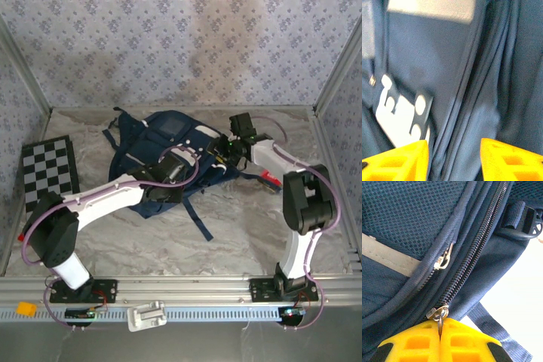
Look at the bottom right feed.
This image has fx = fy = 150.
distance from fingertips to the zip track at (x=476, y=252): 5.4 centimetres.
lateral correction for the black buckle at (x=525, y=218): 7.3 centimetres to the right.
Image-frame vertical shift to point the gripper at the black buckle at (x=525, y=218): Up.
